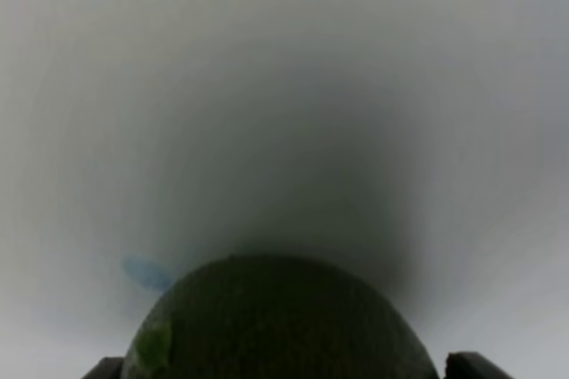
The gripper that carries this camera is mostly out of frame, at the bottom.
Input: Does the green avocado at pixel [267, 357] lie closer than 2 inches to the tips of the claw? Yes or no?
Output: Yes.
